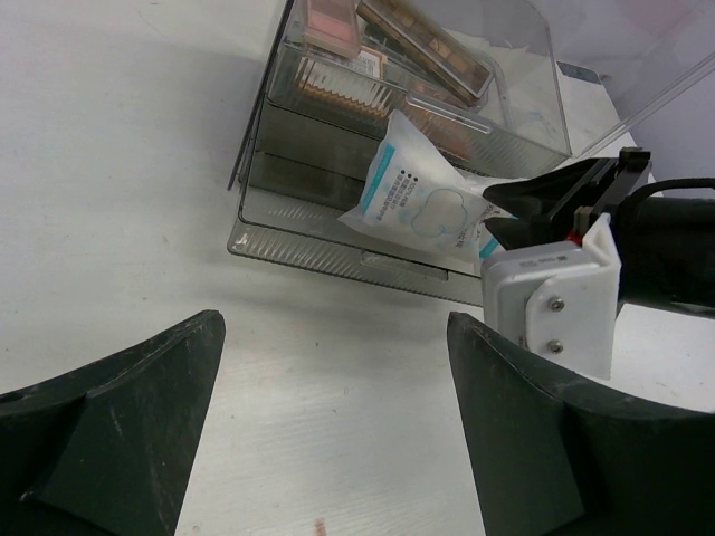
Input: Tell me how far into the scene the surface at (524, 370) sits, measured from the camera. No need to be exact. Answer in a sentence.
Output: The surface at (524, 370) sits about 91 mm away.
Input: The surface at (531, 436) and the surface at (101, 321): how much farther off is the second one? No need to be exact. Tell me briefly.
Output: Roughly 228 mm.
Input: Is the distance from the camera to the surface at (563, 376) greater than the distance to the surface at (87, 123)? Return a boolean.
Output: false
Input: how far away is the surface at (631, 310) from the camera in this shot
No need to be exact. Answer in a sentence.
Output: It's roughly 562 mm from the lens.
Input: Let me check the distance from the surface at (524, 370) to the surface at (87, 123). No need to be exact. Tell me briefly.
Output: Around 400 mm.
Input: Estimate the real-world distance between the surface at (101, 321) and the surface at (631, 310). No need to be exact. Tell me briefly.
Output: About 598 mm, straight-line.
